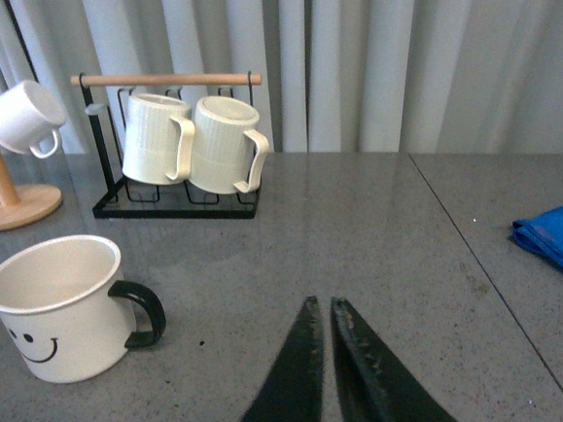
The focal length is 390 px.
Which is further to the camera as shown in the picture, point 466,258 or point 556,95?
point 556,95

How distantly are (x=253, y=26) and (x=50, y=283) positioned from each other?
0.479 meters

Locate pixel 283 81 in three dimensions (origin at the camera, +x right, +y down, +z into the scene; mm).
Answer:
(3, -222, 665)

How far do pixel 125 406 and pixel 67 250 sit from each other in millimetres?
141

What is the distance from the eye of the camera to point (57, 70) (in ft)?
2.146

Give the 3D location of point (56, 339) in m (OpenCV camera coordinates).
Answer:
(-0.161, 0.093, 0.273)

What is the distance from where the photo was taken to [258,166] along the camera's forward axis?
45.1 centimetres

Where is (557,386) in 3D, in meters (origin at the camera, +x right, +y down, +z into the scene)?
(0.214, 0.136, 0.296)

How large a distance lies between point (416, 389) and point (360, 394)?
1.1 centimetres

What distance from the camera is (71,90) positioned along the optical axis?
68.4cm

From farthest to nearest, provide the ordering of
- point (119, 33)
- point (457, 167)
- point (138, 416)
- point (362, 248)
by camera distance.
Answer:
point (457, 167), point (119, 33), point (362, 248), point (138, 416)

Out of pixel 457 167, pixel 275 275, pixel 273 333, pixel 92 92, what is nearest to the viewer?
pixel 273 333

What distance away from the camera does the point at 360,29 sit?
0.635 metres

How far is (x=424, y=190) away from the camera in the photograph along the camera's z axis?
23.04 inches

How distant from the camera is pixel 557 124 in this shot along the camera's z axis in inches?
27.47

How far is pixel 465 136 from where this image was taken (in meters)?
0.721

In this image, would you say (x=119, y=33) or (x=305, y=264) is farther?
(x=119, y=33)

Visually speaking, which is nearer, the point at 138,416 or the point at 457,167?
the point at 138,416

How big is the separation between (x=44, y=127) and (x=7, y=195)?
13.3 cm

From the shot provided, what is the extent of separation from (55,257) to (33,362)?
8.7cm

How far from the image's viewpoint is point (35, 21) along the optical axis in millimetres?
606

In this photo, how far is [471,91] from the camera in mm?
679

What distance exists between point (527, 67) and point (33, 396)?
0.803 meters
